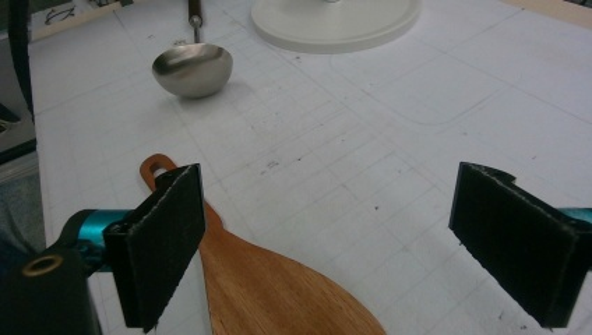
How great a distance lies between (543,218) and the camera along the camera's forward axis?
0.210 ft

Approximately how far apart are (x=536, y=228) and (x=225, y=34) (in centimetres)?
37.9

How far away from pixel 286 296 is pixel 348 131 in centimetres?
13.7

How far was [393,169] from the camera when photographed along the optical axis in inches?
8.52

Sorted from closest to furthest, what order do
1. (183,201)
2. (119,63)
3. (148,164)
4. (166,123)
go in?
(183,201) → (148,164) → (166,123) → (119,63)

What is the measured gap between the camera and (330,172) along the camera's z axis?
221 millimetres

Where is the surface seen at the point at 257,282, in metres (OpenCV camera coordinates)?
(-0.021, 0.064, 0.168)

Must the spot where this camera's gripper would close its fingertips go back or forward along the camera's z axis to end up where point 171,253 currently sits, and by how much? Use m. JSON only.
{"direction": "back", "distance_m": 0.036}

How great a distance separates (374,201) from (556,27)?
0.288 meters

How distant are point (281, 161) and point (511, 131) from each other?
175 mm

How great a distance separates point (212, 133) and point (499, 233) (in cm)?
22.6

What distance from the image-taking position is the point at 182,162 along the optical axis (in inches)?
9.58

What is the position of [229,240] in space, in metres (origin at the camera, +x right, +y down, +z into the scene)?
(-0.040, 0.045, 0.186)

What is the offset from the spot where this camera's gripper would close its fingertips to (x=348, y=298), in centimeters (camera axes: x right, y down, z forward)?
(1.8, 6.0, 4.5)

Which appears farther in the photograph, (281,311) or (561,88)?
(561,88)

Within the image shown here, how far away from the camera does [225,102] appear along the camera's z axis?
11.24 inches

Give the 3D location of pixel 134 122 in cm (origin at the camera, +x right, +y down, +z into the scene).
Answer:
(-15.1, -4.2, 28.2)

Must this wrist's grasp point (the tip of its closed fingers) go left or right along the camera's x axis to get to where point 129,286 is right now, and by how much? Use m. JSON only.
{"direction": "left", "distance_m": 0.044}

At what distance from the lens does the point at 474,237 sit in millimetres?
88

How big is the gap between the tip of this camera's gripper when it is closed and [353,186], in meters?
0.104

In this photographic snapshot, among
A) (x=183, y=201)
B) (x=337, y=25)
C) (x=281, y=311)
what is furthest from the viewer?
(x=337, y=25)

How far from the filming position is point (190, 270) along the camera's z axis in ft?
0.609

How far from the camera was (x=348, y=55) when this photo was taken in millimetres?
313

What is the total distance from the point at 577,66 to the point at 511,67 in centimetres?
5.2

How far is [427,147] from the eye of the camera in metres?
0.226

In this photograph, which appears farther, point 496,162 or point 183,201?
point 496,162
